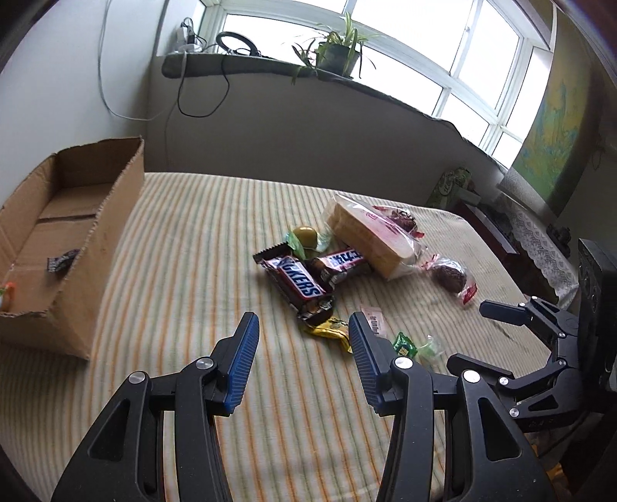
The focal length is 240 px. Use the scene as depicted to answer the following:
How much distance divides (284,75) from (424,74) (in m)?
1.282

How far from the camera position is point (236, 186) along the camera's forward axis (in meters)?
0.301

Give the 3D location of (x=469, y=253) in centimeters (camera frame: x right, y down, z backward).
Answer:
(30.7, -0.5, -36.0)

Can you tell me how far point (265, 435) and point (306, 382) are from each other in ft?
0.158

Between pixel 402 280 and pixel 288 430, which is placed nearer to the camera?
pixel 288 430

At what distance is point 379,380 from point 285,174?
0.729 m

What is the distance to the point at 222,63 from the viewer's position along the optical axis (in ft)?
1.473

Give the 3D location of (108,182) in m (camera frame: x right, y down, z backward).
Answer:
(-0.268, -0.102, -0.233)

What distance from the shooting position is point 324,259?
210 millimetres

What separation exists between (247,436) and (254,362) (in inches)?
2.08

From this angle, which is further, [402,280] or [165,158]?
[165,158]

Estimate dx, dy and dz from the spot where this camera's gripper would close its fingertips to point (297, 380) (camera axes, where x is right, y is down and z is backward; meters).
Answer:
(-0.004, 0.050, -0.016)

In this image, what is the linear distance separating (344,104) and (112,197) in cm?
66.7

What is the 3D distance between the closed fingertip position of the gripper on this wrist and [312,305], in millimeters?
57

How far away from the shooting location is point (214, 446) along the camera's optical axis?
44 mm

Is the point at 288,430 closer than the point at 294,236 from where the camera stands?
Yes

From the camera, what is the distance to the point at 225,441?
0.103 metres

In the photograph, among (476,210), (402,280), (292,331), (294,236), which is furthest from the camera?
(476,210)

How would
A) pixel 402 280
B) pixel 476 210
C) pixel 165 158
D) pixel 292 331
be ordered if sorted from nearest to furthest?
pixel 292 331, pixel 402 280, pixel 165 158, pixel 476 210

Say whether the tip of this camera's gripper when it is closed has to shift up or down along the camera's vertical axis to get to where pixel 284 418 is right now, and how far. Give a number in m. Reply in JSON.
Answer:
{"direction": "down", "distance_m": 0.067}

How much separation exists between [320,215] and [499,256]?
75.8cm

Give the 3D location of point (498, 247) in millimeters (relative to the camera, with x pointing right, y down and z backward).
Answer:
(701, -33, -639)

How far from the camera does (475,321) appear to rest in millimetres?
235

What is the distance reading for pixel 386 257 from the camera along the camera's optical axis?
224 millimetres

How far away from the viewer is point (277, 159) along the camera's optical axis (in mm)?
683

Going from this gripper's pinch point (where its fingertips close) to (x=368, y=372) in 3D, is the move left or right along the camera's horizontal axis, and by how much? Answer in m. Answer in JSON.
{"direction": "right", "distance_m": 0.024}

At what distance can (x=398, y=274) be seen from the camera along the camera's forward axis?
0.730 feet
